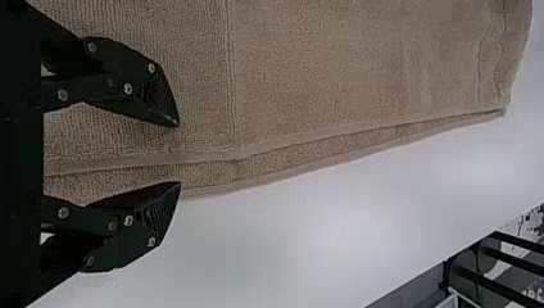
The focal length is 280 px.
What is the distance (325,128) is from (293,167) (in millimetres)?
50

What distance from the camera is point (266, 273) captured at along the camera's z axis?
264 millimetres

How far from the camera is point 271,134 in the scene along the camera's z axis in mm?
243

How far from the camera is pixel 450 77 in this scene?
348mm

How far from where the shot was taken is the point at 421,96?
326mm

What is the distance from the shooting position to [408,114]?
1.044ft

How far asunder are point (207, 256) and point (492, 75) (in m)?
0.43

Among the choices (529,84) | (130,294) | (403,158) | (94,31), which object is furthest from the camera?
(529,84)

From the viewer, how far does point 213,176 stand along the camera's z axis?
22.3 centimetres

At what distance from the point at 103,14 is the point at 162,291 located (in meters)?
0.21

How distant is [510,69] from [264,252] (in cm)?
41.0

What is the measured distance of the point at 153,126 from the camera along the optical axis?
0.20 meters

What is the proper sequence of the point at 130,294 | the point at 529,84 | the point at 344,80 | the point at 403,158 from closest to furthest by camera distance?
the point at 130,294 → the point at 344,80 → the point at 403,158 → the point at 529,84

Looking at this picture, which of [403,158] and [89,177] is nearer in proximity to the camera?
[89,177]

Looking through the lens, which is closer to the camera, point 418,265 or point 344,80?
point 344,80

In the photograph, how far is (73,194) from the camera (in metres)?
0.18

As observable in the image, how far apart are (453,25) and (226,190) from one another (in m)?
0.34

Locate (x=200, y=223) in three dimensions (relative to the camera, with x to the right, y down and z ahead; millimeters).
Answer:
(-63, 60, 233)

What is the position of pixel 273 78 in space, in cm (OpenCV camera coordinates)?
(-0.2, -6.4, 24.1)

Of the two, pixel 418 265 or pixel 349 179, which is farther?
pixel 418 265

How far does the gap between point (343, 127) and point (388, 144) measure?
68 mm

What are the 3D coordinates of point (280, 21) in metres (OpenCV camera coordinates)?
(0.004, -0.113, 0.237)

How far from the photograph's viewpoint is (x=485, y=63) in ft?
1.23
